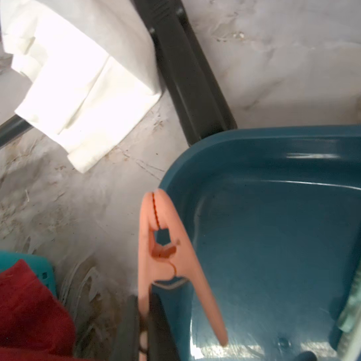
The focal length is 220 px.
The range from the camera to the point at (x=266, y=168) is 6.9 inches.
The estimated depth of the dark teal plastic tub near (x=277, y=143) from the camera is 5.1 inches.
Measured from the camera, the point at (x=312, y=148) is 5.3 inches away.
